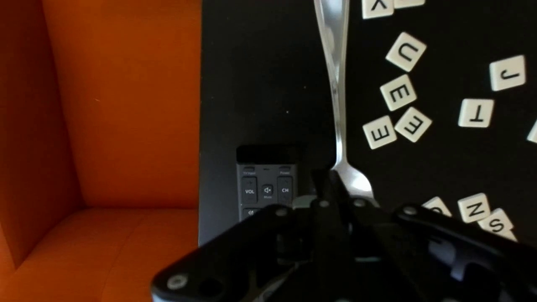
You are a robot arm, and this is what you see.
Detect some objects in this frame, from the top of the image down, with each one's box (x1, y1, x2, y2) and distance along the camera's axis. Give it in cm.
- orange sofa: [0, 0, 201, 302]; 66.8 cm
- silver metal spoon: [314, 0, 378, 206]; 19.8 cm
- white letter tile: [386, 32, 427, 72]; 20.1 cm
- white letter tile: [490, 55, 526, 91]; 20.1 cm
- white letter tile: [380, 75, 417, 111]; 20.9 cm
- white letter tile: [458, 99, 494, 128]; 20.9 cm
- white letter tile: [395, 107, 432, 143]; 21.4 cm
- white letter tile: [363, 115, 397, 149]; 21.7 cm
- black remote control: [237, 164, 297, 221]; 21.8 cm
- white letter tile: [458, 193, 490, 223]; 22.8 cm
- white letter tile: [478, 208, 514, 233]; 23.0 cm

